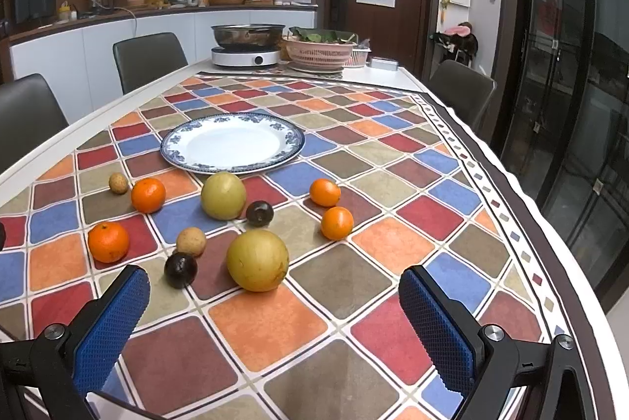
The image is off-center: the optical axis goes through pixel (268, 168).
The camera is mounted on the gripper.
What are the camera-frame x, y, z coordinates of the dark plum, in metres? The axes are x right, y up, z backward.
[-0.074, -0.073, -0.224]

